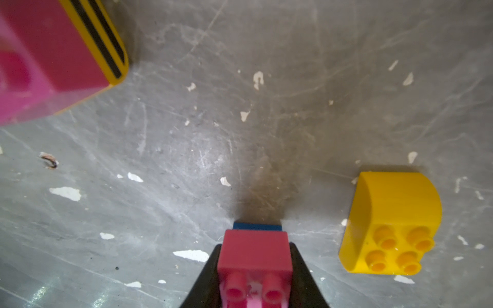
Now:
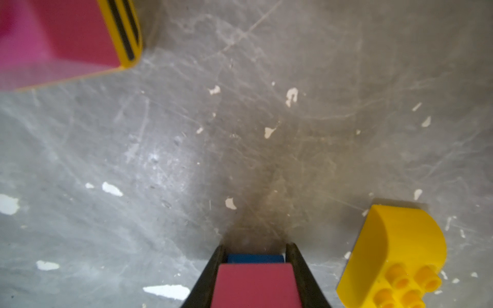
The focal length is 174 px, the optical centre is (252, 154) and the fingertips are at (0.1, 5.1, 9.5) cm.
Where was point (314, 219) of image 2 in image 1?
[304, 190]
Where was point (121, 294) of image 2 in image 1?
[158, 257]
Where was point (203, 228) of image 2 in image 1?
[207, 204]
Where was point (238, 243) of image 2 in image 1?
[239, 215]
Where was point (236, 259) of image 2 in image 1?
[239, 226]
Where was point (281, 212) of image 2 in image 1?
[270, 185]
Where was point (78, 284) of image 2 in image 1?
[129, 249]
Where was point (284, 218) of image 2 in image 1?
[275, 190]
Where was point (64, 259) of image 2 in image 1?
[116, 231]
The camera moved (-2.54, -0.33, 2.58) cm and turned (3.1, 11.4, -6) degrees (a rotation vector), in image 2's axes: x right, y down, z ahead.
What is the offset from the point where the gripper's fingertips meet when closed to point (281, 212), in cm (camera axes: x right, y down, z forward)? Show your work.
Same point in image 1: (270, 185)
Lens distortion: small
Without the rotation = (270, 185) rotated by (-3.1, -11.4, 6) degrees = (231, 195)
Disparity in x = 231 − 281 = -50 px
Pixels from centre = 231 − 252 = -21 px
Depth = (focal length × move right − pixels from centre × move ahead) ÷ disparity = (174 × (-2.54) − (-21) × 2.58) ÷ (-50) = (-441.96 − (-54.18)) ÷ (-50) = -387.78 ÷ (-50) = 7.8 cm
Right of the camera ≈ 1.3 cm
Down from the camera ≈ 2.4 cm
Offset = (right, down, depth) − fingertips = (1.3, 2.4, 7.8) − (0.1, 5.1, 9.5) = (1.2, -2.7, -1.7) cm
Between the fingers? no
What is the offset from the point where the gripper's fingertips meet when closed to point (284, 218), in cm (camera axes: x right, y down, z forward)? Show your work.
Same point in image 1: (275, 190)
Lens distortion: small
Without the rotation = (275, 190) rotated by (-3.1, -11.4, 6) degrees = (236, 200)
Disparity in x = 236 − 284 = -48 px
Pixels from centre = 236 − 252 = -16 px
Depth = (focal length × move right − pixels from centre × move ahead) ÷ disparity = (174 × (-2.54) − (-16) × 2.58) ÷ (-48) = (-441.96 − (-41.28)) ÷ (-48) = -400.68 ÷ (-48) = 8.3 cm
Right of the camera ≈ 1.6 cm
Down from the camera ≈ 2.8 cm
Offset = (right, down, depth) − fingertips = (1.6, 2.8, 8.3) − (0.1, 5.1, 9.5) = (1.5, -2.3, -1.2) cm
Between the fingers? no
